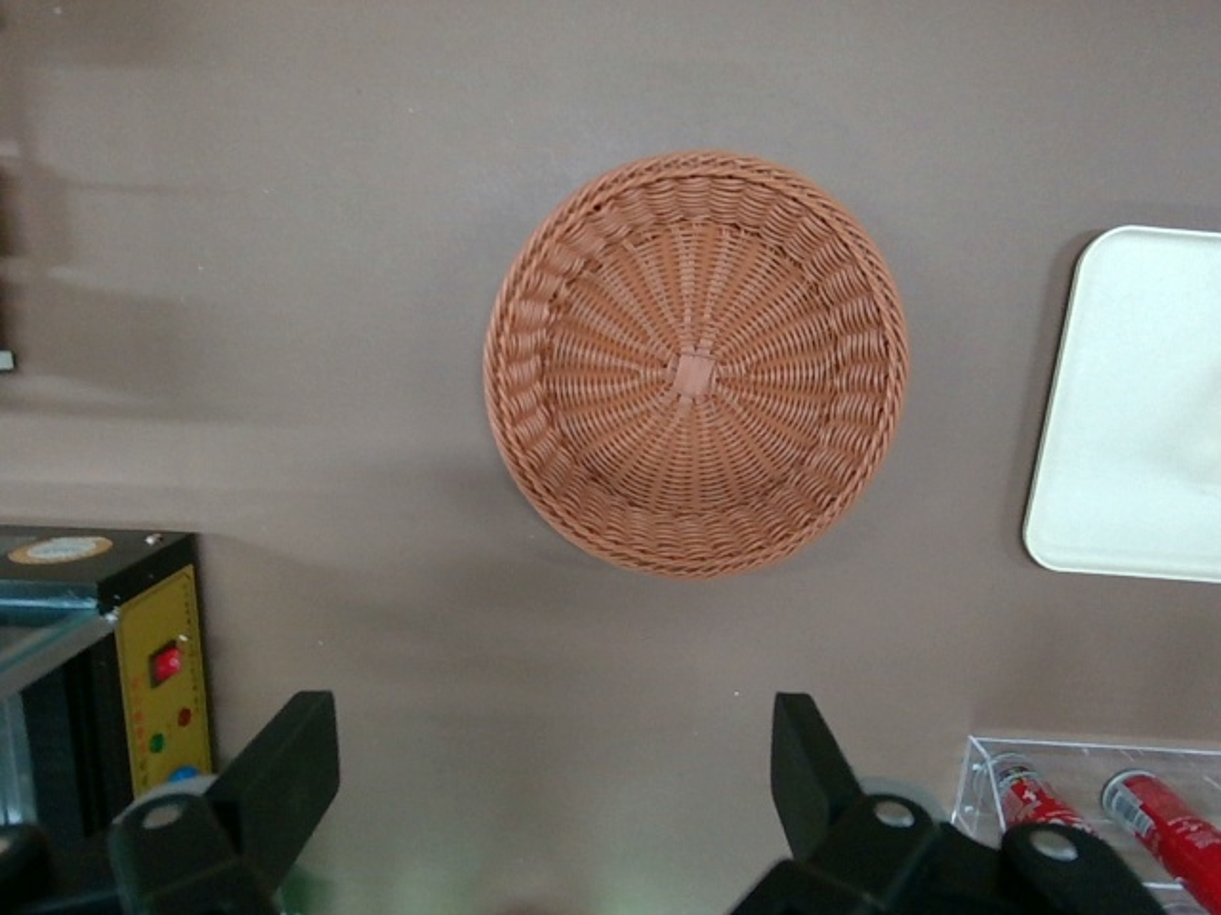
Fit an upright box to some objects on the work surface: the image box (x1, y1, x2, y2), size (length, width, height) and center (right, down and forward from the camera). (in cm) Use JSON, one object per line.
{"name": "round wicker basket", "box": [485, 152, 908, 578], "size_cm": [28.2, 28.1, 5.4], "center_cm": [5.9, -6.2, 53.7]}

